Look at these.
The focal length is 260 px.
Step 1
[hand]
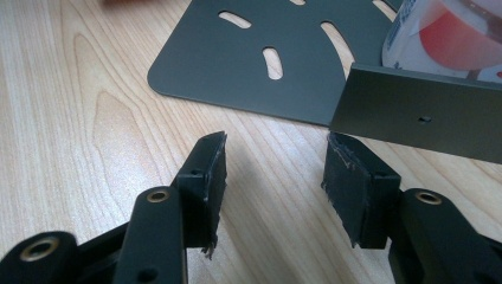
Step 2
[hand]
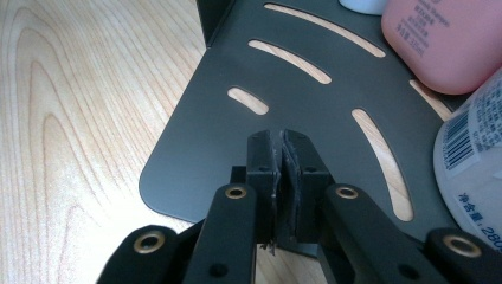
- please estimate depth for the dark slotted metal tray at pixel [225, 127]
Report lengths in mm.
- Roughly 126mm.
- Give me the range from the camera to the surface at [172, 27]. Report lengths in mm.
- Roughly 167mm.
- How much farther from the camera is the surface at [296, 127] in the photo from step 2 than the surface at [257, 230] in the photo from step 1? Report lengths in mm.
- 23mm.
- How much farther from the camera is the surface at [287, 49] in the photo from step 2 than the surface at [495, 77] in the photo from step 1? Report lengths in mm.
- 69mm.
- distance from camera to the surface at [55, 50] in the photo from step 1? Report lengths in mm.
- Roughly 160mm.
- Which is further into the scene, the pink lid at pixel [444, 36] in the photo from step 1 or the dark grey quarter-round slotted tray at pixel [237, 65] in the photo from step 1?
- The dark grey quarter-round slotted tray.
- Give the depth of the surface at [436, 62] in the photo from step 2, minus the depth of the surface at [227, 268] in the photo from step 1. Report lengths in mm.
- 21mm.
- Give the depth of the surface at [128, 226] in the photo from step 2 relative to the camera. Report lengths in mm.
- Roughly 103mm.
